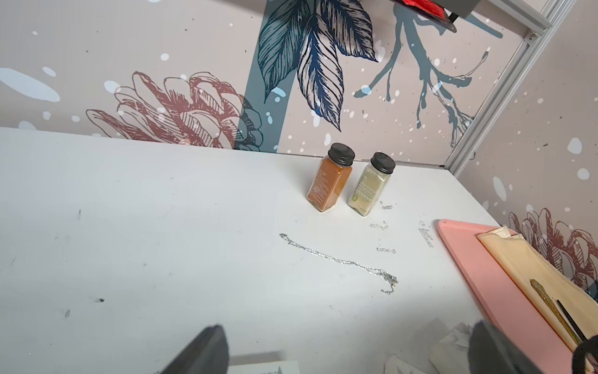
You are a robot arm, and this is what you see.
- the surface at column 129, row 355 distance from lens (centimetres): 31.3
- camera depth of the surface at column 421, row 364 (centimetres): 38.6
- the surface at column 370, row 88 distance from lens (centimetres): 65.6
- closer: the surface at column 530, row 85 or the surface at column 233, row 202: surface at column 233, row 202
- distance the surface at column 530, row 85 to the surface at column 129, row 355 (centimetres): 92.0
- depth at the surface at column 458, row 297 (centimetres): 49.0
- spatial distance the surface at column 502, row 175 to the surface at column 233, row 202 (centimetres): 70.9
